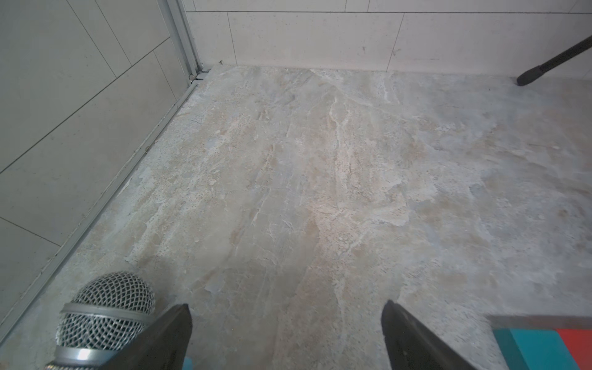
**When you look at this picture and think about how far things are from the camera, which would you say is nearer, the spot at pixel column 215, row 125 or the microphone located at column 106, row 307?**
The microphone located at column 106, row 307.

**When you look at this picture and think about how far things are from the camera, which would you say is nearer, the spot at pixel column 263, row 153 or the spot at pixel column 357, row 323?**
The spot at pixel column 357, row 323.

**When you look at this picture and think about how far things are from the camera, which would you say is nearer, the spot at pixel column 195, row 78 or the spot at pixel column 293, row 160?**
The spot at pixel column 293, row 160.

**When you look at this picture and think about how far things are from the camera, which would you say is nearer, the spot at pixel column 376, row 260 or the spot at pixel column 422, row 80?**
The spot at pixel column 376, row 260.

